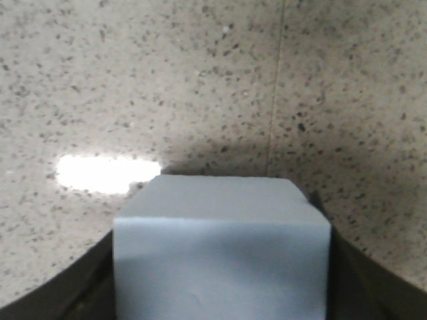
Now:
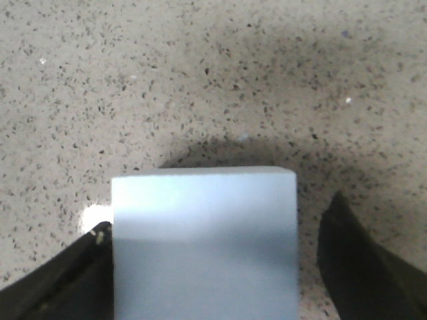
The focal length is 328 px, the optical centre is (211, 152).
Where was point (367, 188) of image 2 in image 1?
[61, 123]
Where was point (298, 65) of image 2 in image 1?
out of view
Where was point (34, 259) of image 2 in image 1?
out of view
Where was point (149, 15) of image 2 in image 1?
out of view
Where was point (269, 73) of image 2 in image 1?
out of view
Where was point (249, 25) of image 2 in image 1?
out of view
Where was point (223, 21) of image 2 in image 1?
out of view
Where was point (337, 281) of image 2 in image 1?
on the gripper
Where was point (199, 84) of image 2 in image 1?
out of view
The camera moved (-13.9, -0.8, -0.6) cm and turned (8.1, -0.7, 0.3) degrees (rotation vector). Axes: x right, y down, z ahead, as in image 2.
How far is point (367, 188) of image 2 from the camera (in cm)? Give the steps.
Match in image 1: (61, 123)
Lens distortion: small
With the camera's turn undone = (61, 123) rotated by (-8.1, 0.7, -0.3) degrees = (66, 170)
Disparity in x = 66 - 367 = -301 px
Pixels from centre = 66 - 211 = -145 px
Depth = (focal length × move right - pixels from centre × move ahead) / disparity = (328 × (-13.9) - (-145) × (-0.6)) / (-301) = (-4559.2 - 87) / (-301) = -4646.2 / (-301) = 15.4 cm
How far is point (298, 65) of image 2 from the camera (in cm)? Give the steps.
Match in image 1: out of view, so can't triangulate
Depth ≈ 15.8 cm
